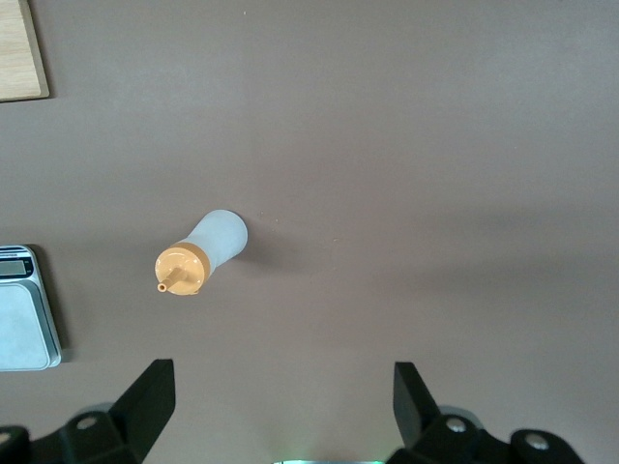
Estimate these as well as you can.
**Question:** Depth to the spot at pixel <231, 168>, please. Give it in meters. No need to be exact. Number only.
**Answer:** 0.51

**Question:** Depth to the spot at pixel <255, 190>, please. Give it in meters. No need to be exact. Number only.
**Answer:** 0.52

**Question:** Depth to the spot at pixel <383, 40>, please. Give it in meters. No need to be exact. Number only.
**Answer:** 0.46

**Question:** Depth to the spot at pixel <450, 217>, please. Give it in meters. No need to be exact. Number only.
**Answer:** 0.51

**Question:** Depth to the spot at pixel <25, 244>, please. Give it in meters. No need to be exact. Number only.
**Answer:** 0.57

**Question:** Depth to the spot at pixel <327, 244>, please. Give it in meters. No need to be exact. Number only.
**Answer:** 0.53

